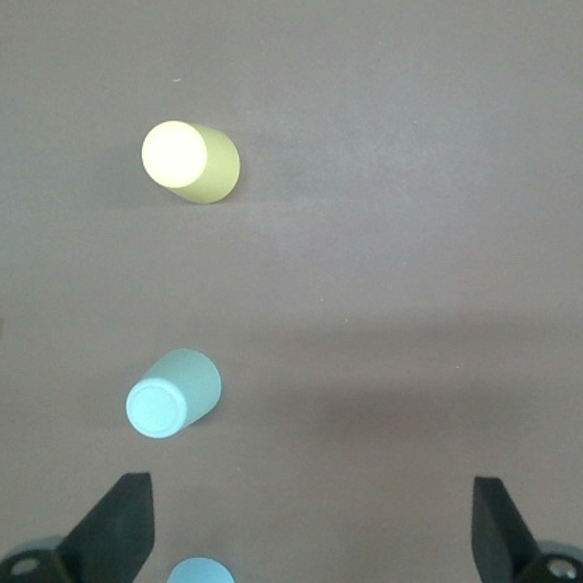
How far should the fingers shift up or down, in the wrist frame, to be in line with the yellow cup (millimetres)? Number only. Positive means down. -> -137
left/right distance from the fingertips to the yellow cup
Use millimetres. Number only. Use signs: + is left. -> +126
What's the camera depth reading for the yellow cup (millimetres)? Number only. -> 461
